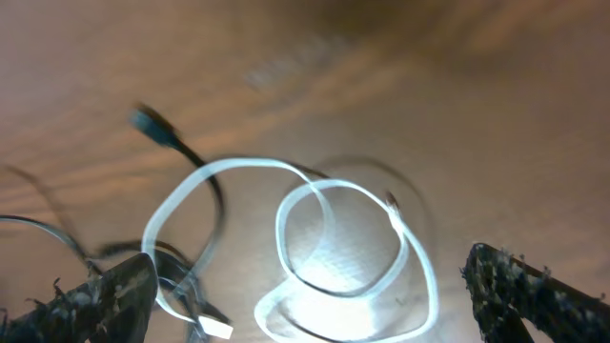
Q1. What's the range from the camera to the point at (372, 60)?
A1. I'd say 22.3 cm.

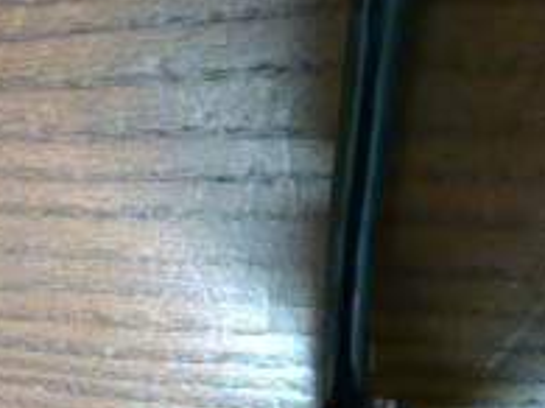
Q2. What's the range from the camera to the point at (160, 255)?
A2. I'd say 9.8 cm.

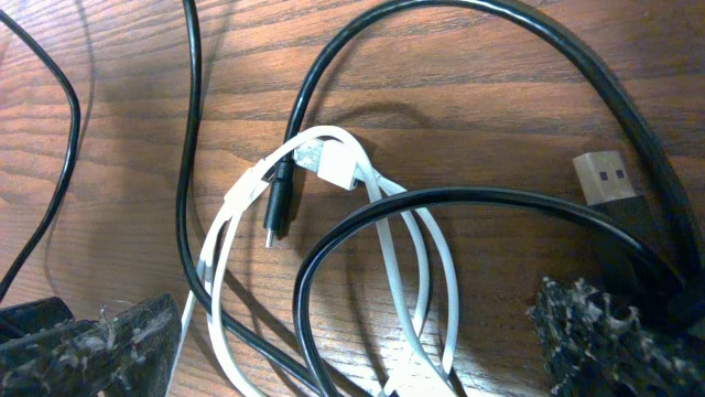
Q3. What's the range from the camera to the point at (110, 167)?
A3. I'd say 19.1 cm.

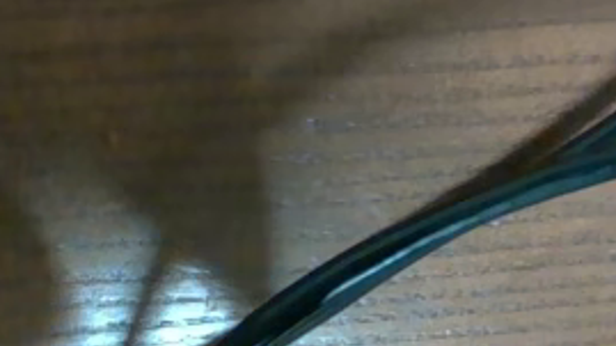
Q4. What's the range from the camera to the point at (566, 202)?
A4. I'd say 12.6 cm.

